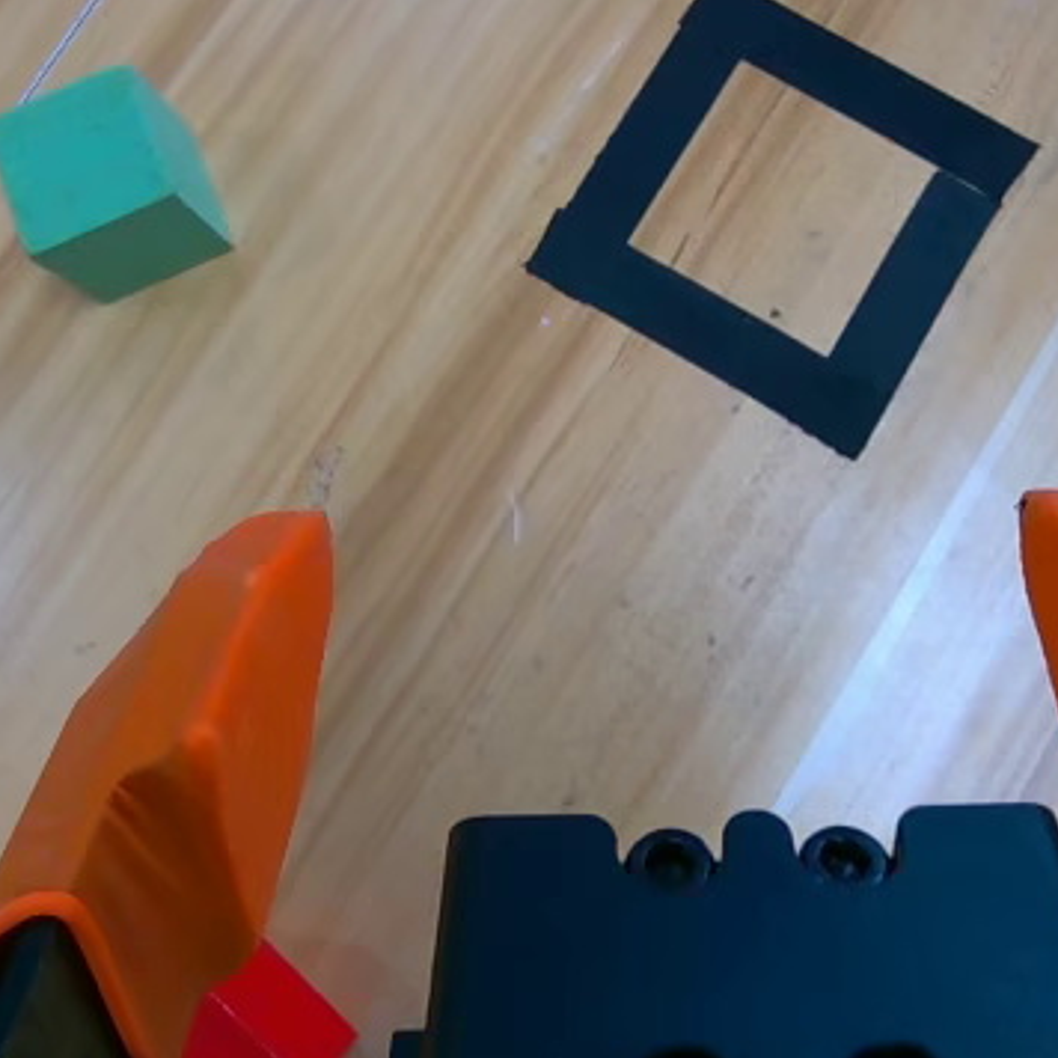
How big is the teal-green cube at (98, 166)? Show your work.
Real size ≈ 5.5 cm
Endpoints: (65, 86), (147, 286)
Size in pixels = sqrt((147 - 65)^2 + (286 - 86)^2) = 216 px
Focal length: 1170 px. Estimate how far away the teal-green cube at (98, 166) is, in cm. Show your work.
Distance = focal length * real size / size in pixels = 1170 * 5.5 / 216 = 29.8 cm
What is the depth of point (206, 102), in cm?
33.4
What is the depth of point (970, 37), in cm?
32.3
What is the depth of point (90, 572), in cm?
31.5
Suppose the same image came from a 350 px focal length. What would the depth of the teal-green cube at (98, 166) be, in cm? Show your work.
Distance = focal length * real size / size in pixels = 350 * 5.5 / 216 = 8.9 cm
